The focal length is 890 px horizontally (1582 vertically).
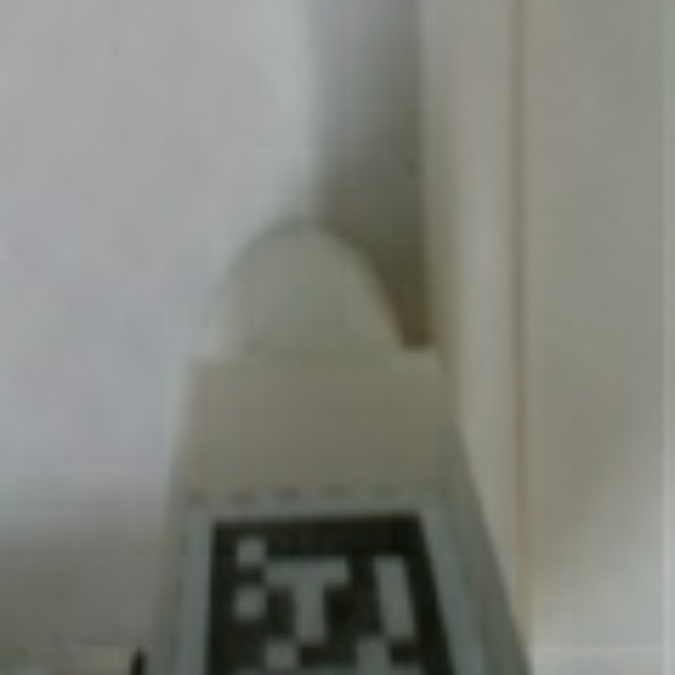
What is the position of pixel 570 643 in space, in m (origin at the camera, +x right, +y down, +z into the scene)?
(0.031, 0.023, 0.125)

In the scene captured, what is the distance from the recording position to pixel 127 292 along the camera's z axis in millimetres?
132

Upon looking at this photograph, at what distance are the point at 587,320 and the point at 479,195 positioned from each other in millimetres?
17

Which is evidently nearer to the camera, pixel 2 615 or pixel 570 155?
pixel 570 155

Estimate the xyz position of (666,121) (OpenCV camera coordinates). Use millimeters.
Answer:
(40, -15, 114)

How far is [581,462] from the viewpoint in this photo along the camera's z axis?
0.400 ft

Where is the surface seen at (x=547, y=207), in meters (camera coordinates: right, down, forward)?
(0.026, -0.009, 0.116)

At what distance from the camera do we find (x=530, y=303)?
0.118 m

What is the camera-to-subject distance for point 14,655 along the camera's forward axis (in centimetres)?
13.8

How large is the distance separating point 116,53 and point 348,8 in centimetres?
3.4

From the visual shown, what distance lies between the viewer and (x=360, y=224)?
5.30 inches

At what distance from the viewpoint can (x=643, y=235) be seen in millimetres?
117

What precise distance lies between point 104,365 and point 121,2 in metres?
0.031

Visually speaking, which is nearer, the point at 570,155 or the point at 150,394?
the point at 570,155

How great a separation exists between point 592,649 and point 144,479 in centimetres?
6.6

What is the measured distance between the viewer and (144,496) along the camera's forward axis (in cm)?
13.8

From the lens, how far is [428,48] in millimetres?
129

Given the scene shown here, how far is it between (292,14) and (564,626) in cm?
6.1

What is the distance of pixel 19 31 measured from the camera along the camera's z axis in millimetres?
124
